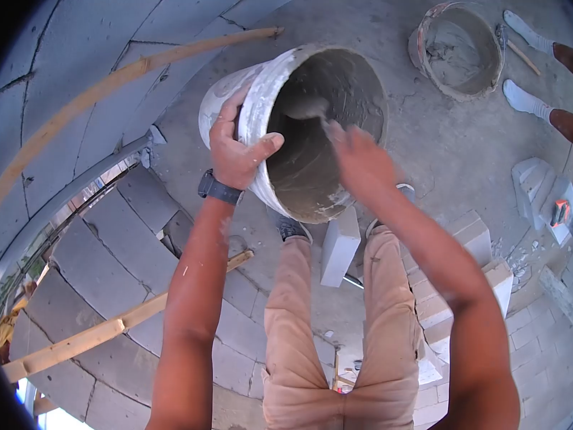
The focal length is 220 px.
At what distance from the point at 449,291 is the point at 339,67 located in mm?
450

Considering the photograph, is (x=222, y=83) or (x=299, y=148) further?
(x=299, y=148)

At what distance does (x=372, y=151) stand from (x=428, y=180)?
54.1 centimetres

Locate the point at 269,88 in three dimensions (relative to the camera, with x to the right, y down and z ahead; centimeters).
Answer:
(-2.4, -15.9, 24.6)

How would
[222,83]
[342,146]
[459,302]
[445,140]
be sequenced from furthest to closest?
[445,140], [222,83], [342,146], [459,302]

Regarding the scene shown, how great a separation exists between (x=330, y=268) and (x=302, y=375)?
0.375 meters

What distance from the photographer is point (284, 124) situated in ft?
2.044

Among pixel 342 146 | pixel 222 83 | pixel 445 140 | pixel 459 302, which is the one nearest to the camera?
pixel 459 302

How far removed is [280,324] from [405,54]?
2.889 ft

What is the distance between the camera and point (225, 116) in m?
0.264

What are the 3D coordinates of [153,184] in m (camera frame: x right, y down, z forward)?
(-0.595, -0.137, 0.846)

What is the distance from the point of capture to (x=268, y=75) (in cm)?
24.7

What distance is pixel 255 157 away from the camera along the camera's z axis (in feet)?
0.821

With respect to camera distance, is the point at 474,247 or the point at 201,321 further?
the point at 474,247

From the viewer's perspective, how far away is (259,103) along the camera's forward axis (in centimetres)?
25.3

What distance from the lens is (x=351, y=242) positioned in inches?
25.92

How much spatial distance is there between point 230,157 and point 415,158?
65.9 centimetres

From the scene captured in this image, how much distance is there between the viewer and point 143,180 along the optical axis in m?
0.804

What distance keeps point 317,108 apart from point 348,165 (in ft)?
0.454

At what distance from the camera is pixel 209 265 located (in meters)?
0.291

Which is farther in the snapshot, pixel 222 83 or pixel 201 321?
pixel 222 83

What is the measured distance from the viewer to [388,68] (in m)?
0.509

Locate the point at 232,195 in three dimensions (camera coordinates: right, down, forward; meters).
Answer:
(-0.077, -0.028, 0.305)
